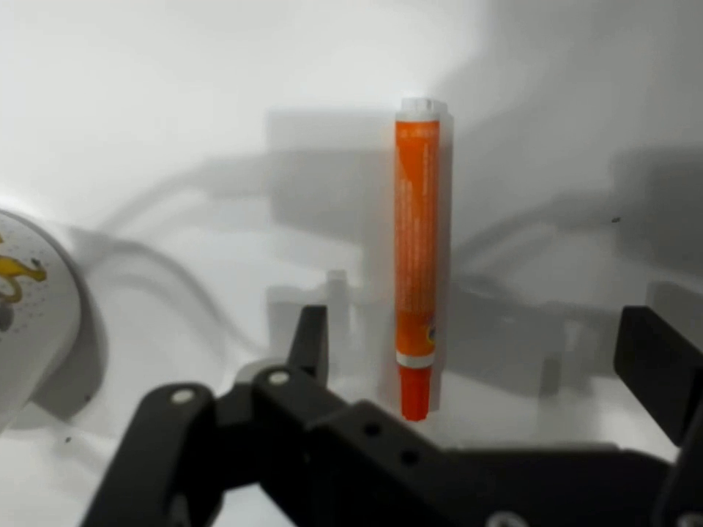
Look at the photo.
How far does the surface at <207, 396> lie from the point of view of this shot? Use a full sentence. The z-distance from the camera to the surface at <207, 396> is 10.8cm.
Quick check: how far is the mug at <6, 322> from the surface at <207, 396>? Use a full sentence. The surface at <207, 396> lies at a distance from the mug at <6, 322> of about 10.4cm.
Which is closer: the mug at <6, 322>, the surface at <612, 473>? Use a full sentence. Between the surface at <612, 473> and the mug at <6, 322>, the nearer to the camera turns out to be the surface at <612, 473>.
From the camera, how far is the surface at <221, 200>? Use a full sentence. Relative to the camera, the surface at <221, 200> sits at a depth of 21.1cm.
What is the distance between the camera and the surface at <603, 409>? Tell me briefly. The camera is separated from the surface at <603, 409> by 23.7cm.
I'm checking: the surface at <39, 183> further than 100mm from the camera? yes
